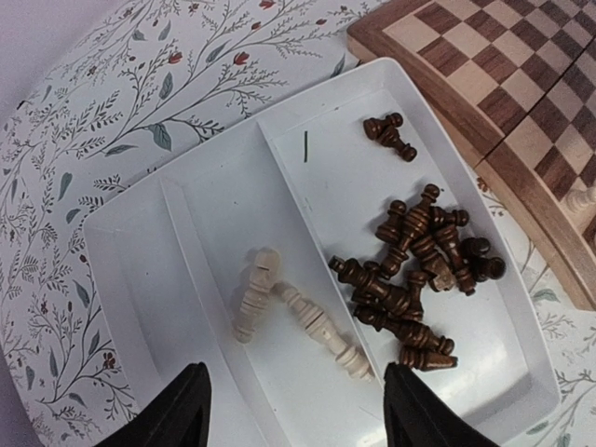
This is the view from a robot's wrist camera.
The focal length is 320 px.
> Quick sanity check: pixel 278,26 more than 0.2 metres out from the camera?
Yes
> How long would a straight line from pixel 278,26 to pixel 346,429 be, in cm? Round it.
Approx. 33 centimetres
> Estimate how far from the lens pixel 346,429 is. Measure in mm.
Approx. 185 millimetres
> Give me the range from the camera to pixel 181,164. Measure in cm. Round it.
Approx. 21 centimetres
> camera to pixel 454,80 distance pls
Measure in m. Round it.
Approx. 0.19 metres
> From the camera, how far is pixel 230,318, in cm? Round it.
Approx. 21 centimetres
